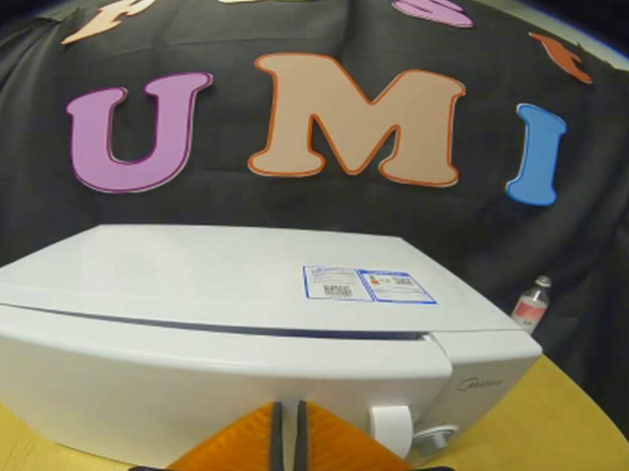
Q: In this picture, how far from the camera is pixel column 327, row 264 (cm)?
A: 25.8 centimeters
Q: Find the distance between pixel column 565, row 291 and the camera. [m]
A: 0.613 meters
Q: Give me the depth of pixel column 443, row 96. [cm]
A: 49.2 centimeters
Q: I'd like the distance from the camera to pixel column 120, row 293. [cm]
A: 16.6 centimeters
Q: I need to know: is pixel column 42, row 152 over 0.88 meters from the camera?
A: No
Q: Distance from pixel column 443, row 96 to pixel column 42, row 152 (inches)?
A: 31.4 inches
